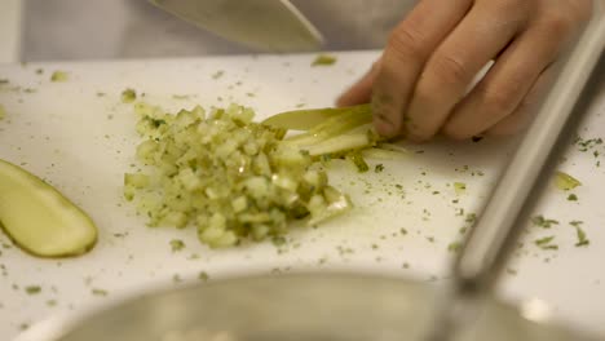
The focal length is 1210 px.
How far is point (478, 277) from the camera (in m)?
0.399
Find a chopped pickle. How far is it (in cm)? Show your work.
Pixel: (225, 176)
Endpoints: (137, 155), (349, 204)
Apparent size = sqrt((349 - 137)^2 + (204 - 155)^2) = 218 px
Real size: about 10.0 cm
Depth = focal length * real size / apparent size = 1210 * 10.0 / 218 = 55.5 cm
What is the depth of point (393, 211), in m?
0.565
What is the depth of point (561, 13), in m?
0.588
